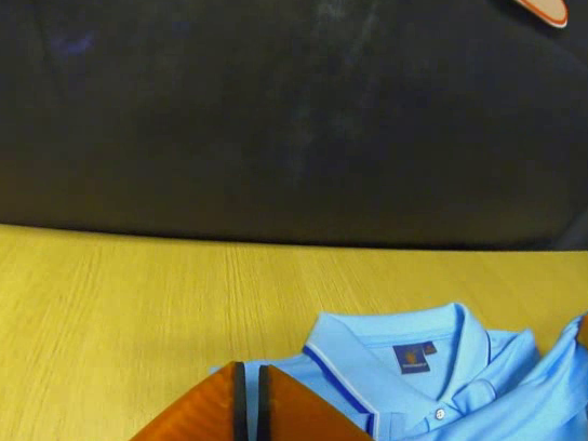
Of the surface at (359, 238) and the surface at (65, 282), which has the smaller depth?
surface at (65, 282)
How far into the scene is the surface at (421, 297), counting from the camera (inches)? Number only.
11.8
Quick one: depth of the surface at (443, 146) (inches)? Number only.
11.0
